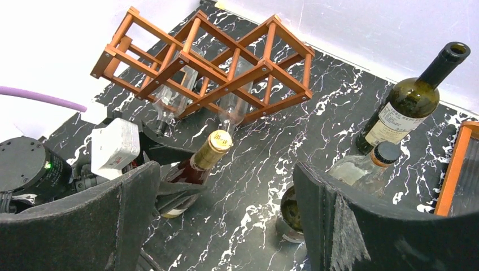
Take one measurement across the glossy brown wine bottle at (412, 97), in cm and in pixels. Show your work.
Actual size ≈ 7.1 cm
Endpoints: (399, 82), (429, 115)
Size in the image = sqrt((429 - 399)^2 + (115 - 82)^2) = 45 px
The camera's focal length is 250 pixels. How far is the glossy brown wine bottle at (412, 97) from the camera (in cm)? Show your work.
Depth = focal length * actual size / size in the image = 250 * 7.1 / 45 = 39.4 cm
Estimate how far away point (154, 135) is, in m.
0.348
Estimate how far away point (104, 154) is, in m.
0.242
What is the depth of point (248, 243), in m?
0.506
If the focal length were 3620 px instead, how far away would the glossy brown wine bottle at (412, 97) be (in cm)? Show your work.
Depth = focal length * actual size / size in the image = 3620 * 7.1 / 45 = 571.2 cm
